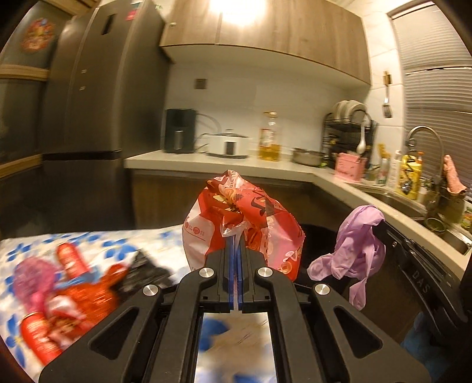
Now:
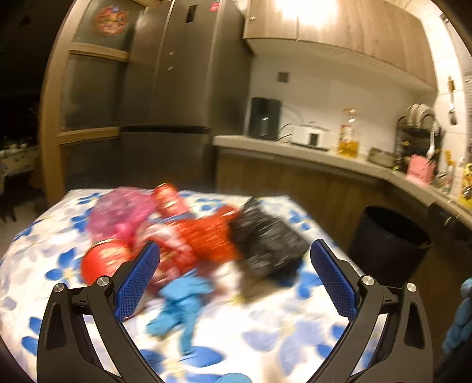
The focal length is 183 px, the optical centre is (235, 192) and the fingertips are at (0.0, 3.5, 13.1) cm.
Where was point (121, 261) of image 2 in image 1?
[43, 333]
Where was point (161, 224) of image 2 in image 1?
[62, 295]
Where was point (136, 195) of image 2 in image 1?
[39, 262]
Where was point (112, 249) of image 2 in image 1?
[34, 323]
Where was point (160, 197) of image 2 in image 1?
[61, 257]
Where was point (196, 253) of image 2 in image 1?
[92, 320]
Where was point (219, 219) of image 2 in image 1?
[104, 285]
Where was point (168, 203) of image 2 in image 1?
[69, 264]
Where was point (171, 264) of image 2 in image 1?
[76, 332]
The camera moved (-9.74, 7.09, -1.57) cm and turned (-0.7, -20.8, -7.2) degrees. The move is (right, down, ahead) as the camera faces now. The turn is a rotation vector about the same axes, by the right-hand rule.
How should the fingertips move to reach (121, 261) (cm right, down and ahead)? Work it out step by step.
Match in image 1: (43, 333)
Lens distortion: too large to triangulate
Depth by eye ≈ 16.9 cm
Right of the camera ≈ -12.9 cm
Down from the camera ≈ 7.9 cm
Offset = (right, down, depth) − fingertips = (-12.9, 7.9, 16.9) − (0.0, 3.5, 13.1) = (-12.9, 4.4, 3.8) cm
If I closed now, would that point be between the fingertips? no
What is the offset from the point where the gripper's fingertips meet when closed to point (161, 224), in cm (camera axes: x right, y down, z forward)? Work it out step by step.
Match in image 1: (62, 295)
Lens distortion: too large to triangulate
Depth by eye ≈ 23.2 cm
Right of the camera ≈ -10.1 cm
Down from the camera ≈ 4.3 cm
Offset = (right, down, depth) − fingertips = (-10.1, 4.3, 23.2) − (0.0, 3.5, 13.1) = (-10.1, 0.8, 10.1) cm
If I closed now, would that point be between the fingertips? no
